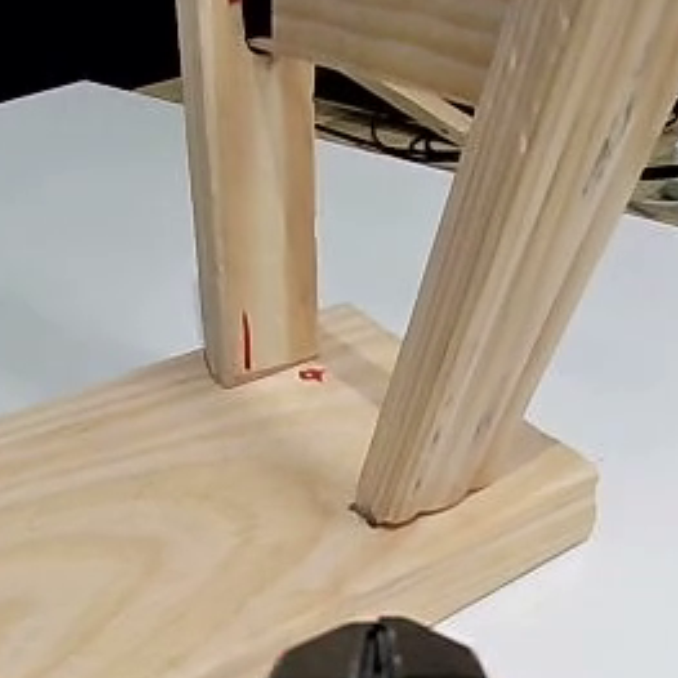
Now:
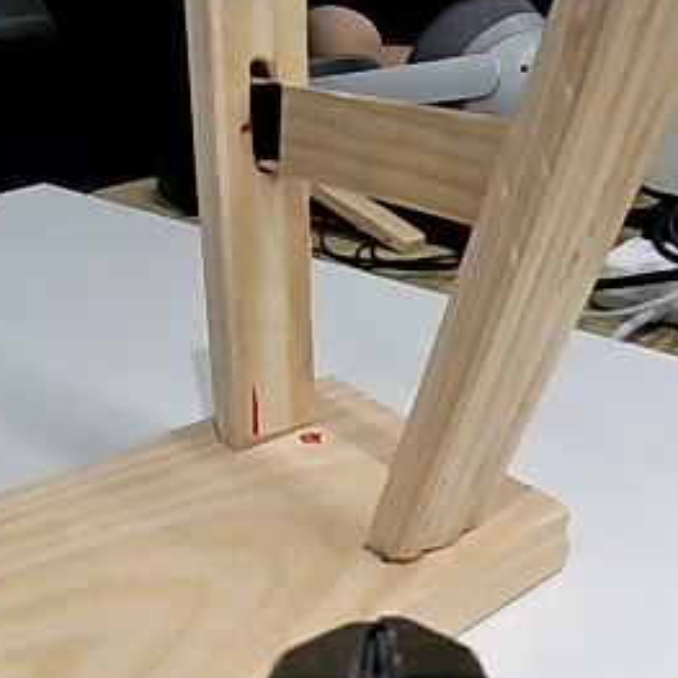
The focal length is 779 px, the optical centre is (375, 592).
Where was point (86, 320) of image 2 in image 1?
[139, 216]
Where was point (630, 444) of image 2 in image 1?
out of view
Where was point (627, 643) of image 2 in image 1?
out of view
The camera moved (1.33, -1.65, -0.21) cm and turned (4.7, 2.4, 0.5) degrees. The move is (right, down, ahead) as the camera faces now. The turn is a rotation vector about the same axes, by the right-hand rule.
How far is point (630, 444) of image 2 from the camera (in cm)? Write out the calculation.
Match in image 1: out of view, so can't triangulate
Depth ≈ 33.6 cm
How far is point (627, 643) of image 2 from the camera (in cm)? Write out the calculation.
Match in image 1: out of view, so can't triangulate
Depth ≈ 25.0 cm
